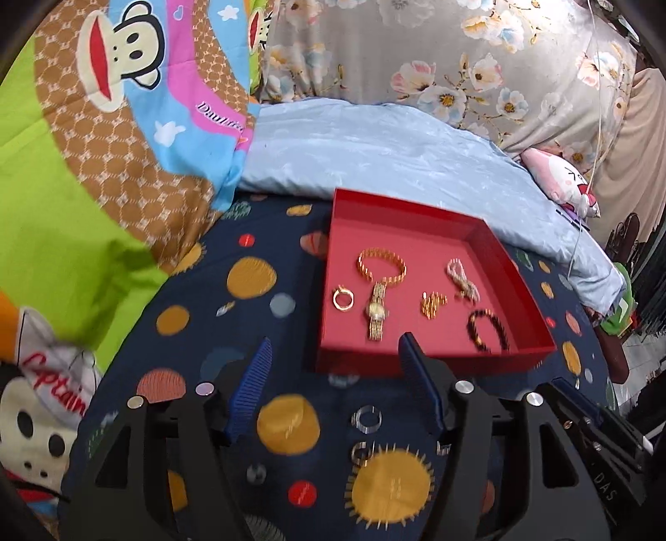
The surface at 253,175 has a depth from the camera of 36.2 cm.
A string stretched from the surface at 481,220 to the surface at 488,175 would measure 43.9 cm.
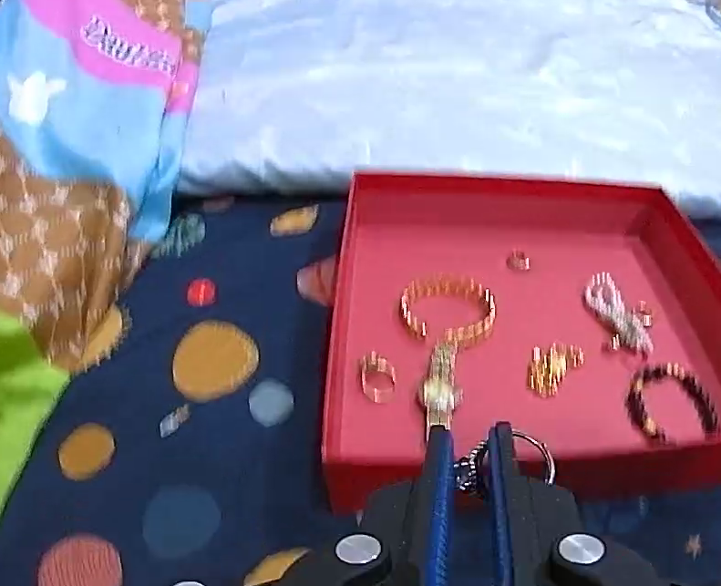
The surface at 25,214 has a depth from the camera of 34.5 cm.
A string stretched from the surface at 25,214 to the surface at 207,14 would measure 49.0 cm.
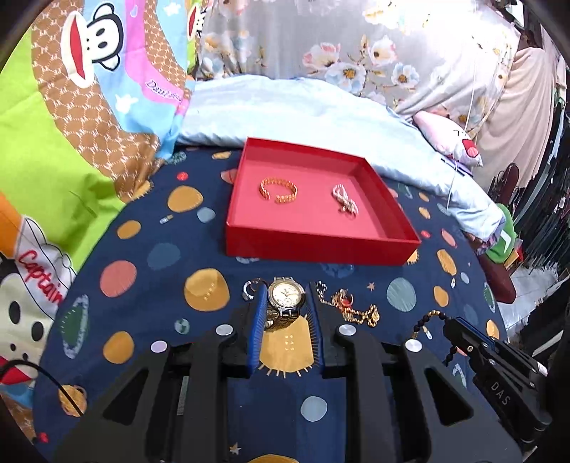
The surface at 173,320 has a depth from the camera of 17.4 cm.
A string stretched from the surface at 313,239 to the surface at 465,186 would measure 75.6 cm.
